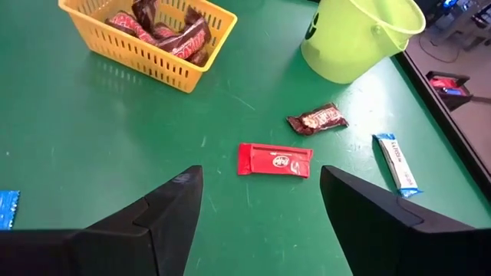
### The lime-green bucket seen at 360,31 relative to the end effector axis, up/down, as seen from the wrist camera?
Moving 2.9 inches up aligns it.

### How far is the fingertip position from the red candy bar seen at 270,159?
Looks like 6.5 inches.

### I want to know the distance between the gripper fingertips and the brown candy bar seen at 324,118.
The brown candy bar seen at 324,118 is 9.7 inches away.

